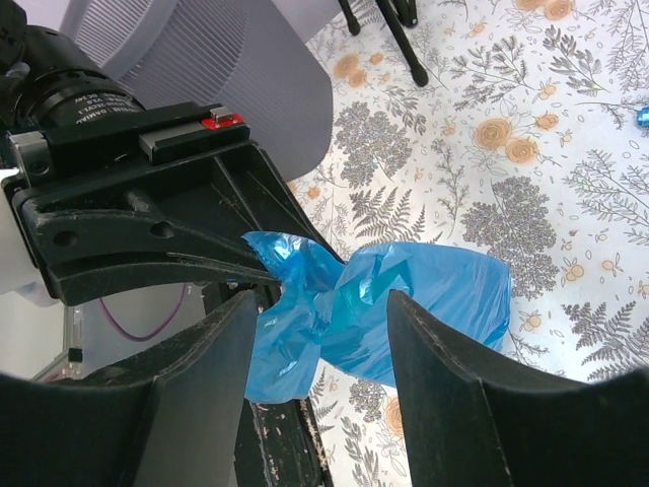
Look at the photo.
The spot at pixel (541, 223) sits 39.5 centimetres from the camera.
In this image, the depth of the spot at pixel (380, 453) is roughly 42.1 centimetres.
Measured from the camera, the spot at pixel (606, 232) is 36.1 centimetres away.
